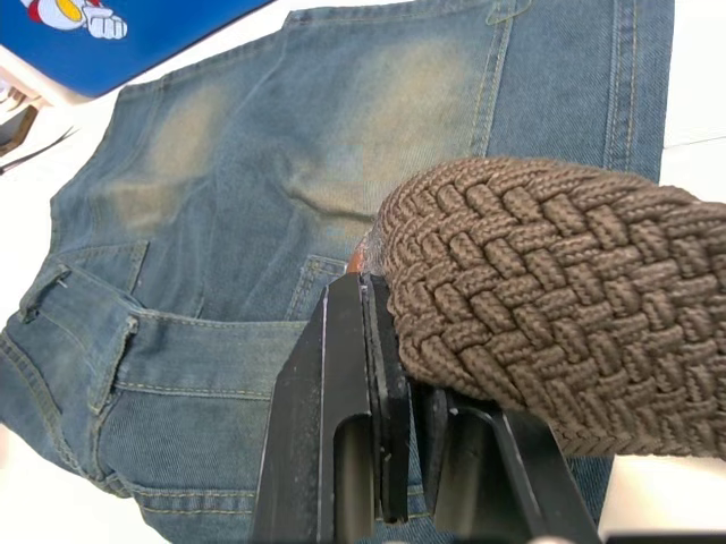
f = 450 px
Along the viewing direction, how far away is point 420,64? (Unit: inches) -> around 13 inches
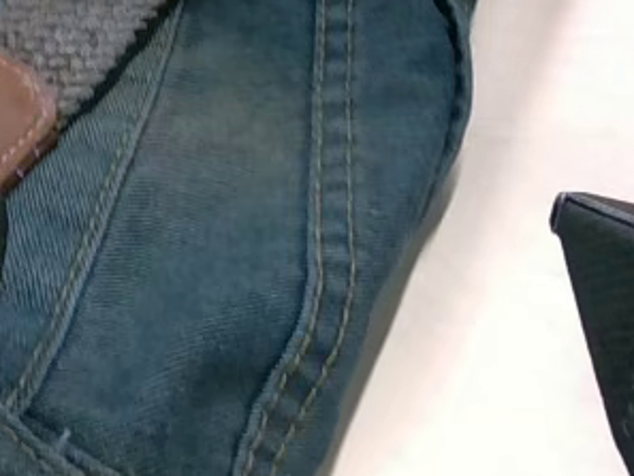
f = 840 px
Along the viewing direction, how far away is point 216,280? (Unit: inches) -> around 7 inches
